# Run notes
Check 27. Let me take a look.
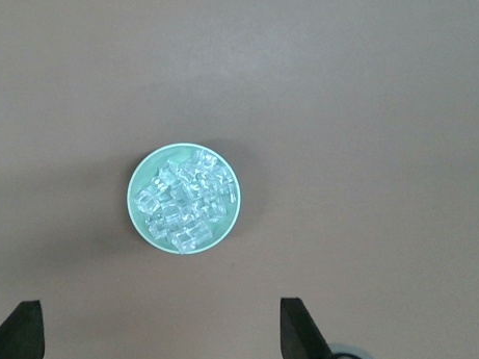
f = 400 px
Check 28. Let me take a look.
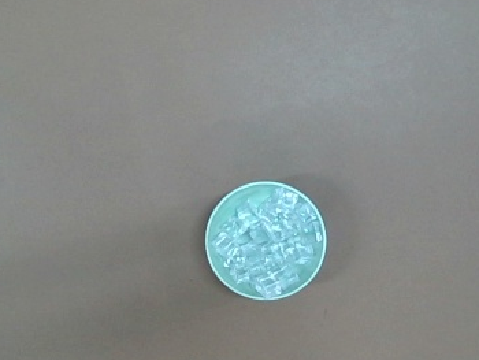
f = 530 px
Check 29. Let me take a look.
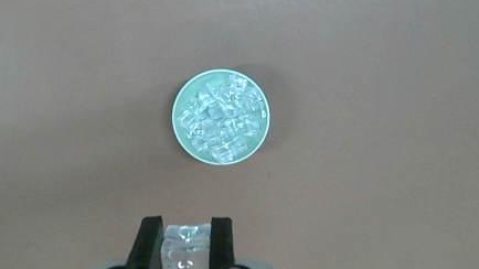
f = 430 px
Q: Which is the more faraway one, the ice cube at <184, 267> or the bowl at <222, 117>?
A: the bowl
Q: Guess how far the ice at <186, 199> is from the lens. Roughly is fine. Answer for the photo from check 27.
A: approximately 19 inches
